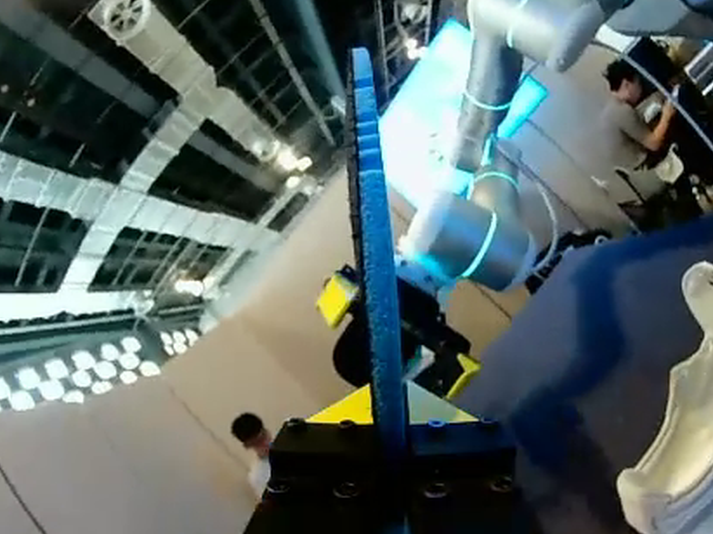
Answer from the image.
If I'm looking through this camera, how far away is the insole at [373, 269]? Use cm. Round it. 8 cm
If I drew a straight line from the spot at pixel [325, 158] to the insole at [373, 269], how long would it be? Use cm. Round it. 716 cm
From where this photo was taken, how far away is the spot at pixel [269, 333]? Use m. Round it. 2.86 m
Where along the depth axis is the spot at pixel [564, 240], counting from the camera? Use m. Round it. 1.76 m
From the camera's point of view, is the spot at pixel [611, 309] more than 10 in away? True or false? true
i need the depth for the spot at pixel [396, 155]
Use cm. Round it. 210 cm
